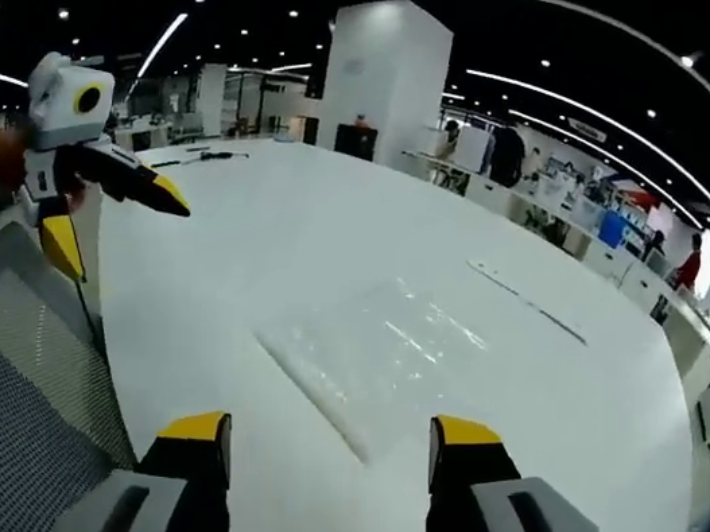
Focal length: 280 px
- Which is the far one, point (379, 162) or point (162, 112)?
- It's point (162, 112).
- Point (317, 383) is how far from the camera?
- Depth: 0.8 feet.
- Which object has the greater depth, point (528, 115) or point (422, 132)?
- Point (528, 115), it's more distant.
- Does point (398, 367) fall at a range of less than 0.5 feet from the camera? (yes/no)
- No.
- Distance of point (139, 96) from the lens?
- Approximately 12.4 feet.
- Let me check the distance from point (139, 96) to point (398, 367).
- Looks like 21.9 feet.
